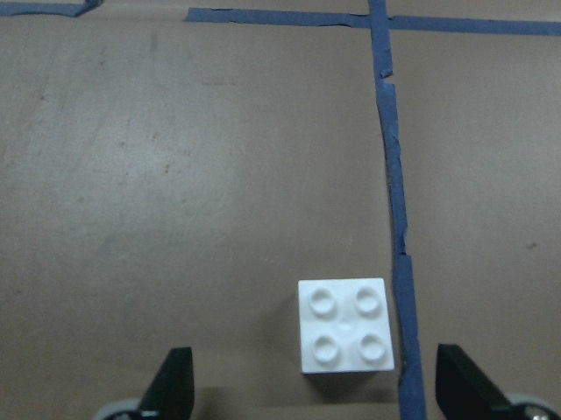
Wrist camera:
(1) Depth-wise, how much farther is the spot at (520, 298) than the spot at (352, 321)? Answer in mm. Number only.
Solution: 27
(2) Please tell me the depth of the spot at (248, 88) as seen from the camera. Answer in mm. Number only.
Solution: 207
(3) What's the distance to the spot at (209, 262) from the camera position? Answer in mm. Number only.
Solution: 174
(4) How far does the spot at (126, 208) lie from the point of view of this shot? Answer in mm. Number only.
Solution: 182
